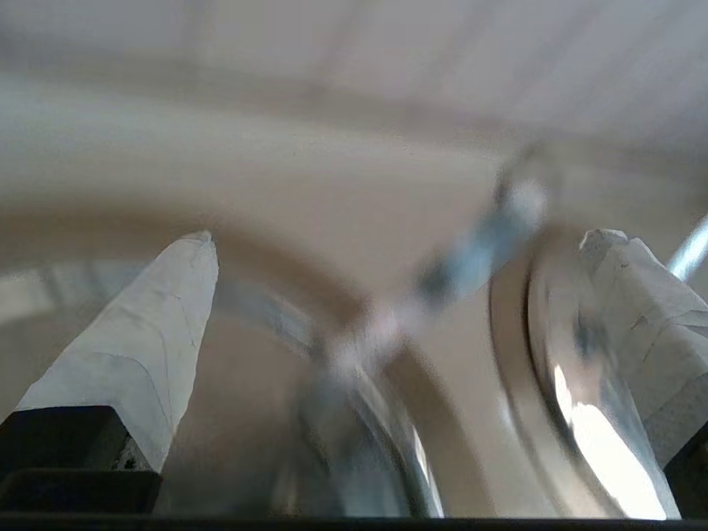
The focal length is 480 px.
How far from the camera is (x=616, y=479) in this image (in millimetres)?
285

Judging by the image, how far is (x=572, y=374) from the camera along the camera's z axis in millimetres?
321

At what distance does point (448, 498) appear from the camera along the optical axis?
0.766ft

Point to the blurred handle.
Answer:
(478, 247)

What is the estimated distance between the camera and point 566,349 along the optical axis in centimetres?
33.3

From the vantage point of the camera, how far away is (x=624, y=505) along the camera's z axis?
27.5 cm

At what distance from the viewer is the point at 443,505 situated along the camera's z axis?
9.07 inches
